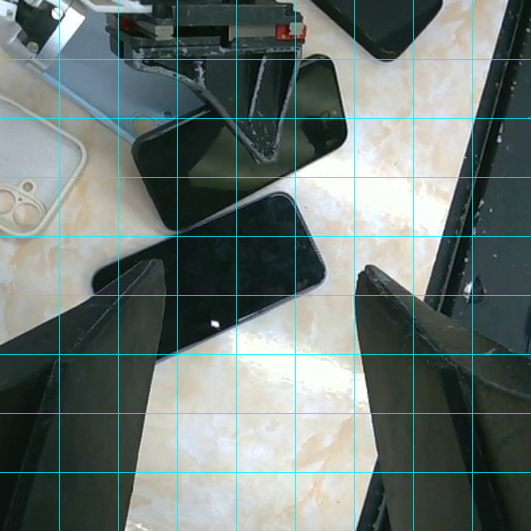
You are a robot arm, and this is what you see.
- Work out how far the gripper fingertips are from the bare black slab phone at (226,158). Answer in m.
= 0.203
